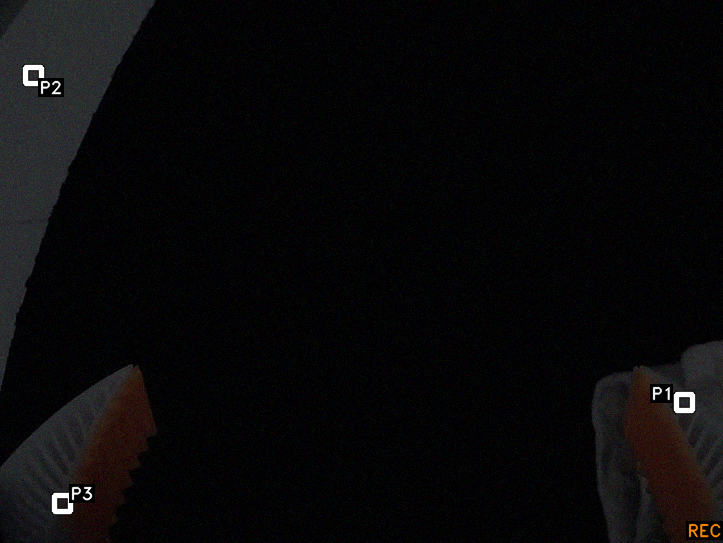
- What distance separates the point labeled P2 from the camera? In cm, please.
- Approximately 38.5 centimetres.
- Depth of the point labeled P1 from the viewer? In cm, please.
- It's roughly 10.7 centimetres from the lens.
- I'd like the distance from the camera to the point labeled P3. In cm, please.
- Around 8.5 centimetres.
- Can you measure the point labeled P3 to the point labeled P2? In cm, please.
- Around 42.9 centimetres.
